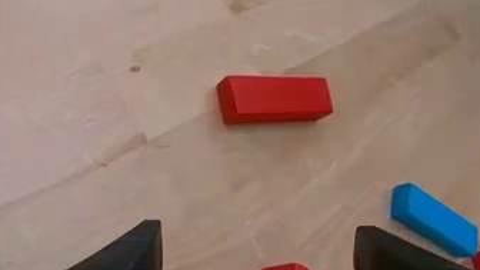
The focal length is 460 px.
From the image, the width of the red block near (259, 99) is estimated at 2.7 cm.
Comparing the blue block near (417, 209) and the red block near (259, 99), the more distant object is the blue block.
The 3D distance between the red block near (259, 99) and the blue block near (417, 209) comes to 13.9 cm.
